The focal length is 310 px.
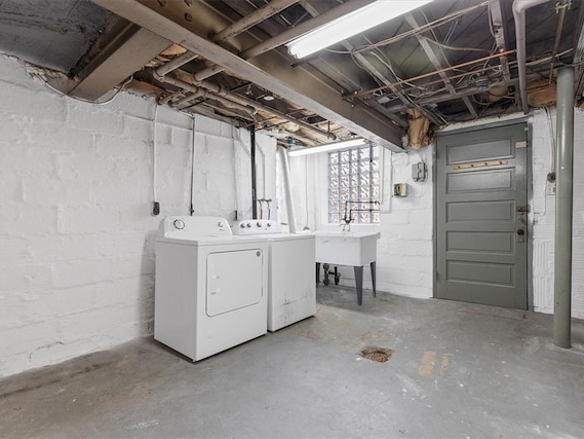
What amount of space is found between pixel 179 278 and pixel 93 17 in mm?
1820

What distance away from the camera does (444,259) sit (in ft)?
13.0

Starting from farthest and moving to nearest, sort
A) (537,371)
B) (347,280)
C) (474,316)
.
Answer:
(347,280) → (474,316) → (537,371)

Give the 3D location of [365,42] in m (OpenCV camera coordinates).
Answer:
(0.56, -1.32, 2.30)

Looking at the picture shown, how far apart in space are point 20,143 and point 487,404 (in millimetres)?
3476

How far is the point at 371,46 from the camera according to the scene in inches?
81.2

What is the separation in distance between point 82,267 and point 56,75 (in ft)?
4.83

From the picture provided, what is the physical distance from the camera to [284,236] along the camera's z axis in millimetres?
3089

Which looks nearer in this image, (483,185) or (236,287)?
(236,287)

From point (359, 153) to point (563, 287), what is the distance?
3253 millimetres

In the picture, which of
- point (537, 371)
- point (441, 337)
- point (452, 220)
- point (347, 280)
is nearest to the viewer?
point (537, 371)

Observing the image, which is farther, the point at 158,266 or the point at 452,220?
the point at 452,220

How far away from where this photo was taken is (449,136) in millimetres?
3935

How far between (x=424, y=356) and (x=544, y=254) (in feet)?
6.94

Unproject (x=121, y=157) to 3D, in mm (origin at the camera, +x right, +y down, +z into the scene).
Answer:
(-1489, -540, 2751)

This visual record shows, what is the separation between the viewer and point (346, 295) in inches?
166

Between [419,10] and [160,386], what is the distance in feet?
9.52

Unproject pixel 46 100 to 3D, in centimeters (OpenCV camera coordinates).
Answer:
(-183, -89, 237)

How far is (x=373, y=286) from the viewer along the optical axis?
4161mm

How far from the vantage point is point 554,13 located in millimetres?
2224

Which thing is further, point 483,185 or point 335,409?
point 483,185

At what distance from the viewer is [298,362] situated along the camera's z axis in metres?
2.31

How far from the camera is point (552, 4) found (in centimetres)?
211
